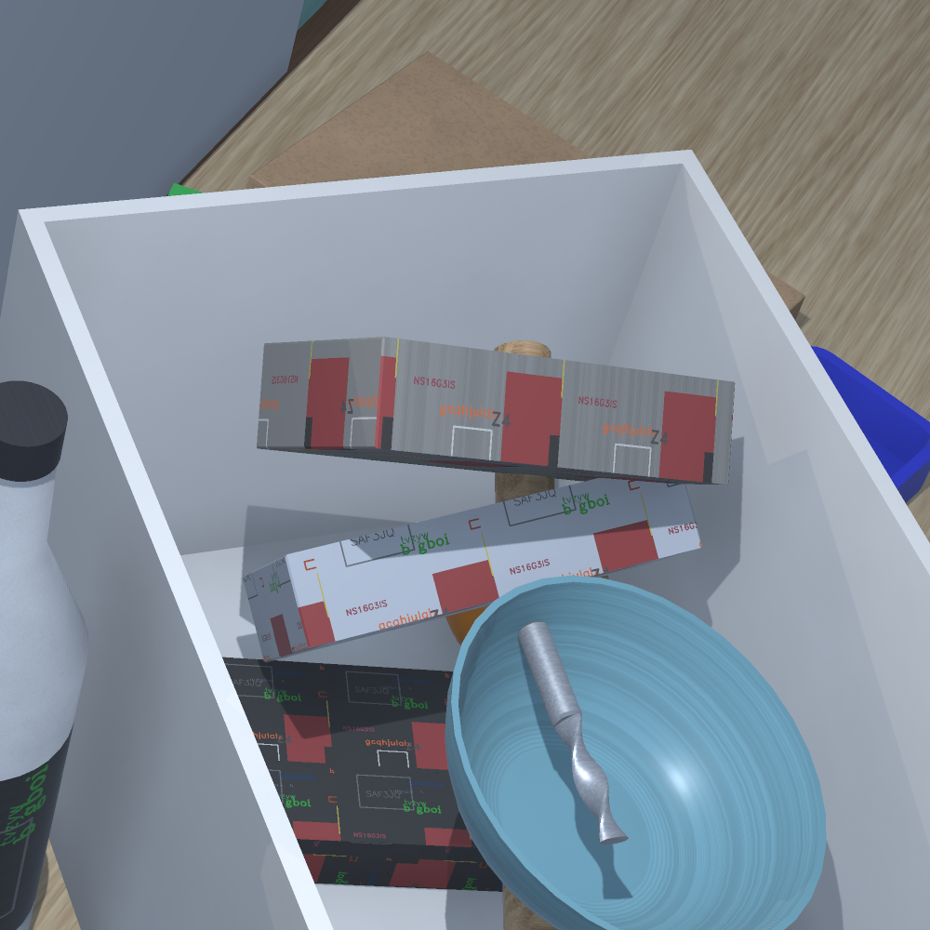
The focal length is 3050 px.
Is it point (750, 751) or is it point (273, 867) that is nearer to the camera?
point (273, 867)

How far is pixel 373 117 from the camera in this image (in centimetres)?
156.9

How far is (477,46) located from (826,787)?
22.94 inches

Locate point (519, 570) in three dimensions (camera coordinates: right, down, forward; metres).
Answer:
(0.022, 0.043, 1.231)

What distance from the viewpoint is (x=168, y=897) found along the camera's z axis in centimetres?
112.0

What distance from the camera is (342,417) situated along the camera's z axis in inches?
45.21

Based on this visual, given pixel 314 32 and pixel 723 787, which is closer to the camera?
pixel 723 787

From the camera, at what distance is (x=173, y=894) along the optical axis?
1.11 meters

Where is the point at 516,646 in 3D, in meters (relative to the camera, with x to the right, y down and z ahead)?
(0.020, 0.071, 1.196)

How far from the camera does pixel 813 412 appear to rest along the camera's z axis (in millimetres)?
1229

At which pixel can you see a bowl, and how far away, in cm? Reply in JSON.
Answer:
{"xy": [662, 757], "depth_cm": 122.6}

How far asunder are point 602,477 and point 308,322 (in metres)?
0.15

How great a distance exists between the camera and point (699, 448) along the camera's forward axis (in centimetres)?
121.8

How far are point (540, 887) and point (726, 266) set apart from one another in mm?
307

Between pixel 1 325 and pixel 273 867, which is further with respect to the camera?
pixel 1 325

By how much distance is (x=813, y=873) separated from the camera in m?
1.17

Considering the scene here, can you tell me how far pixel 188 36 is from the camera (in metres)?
2.44

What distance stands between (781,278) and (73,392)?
0.56m
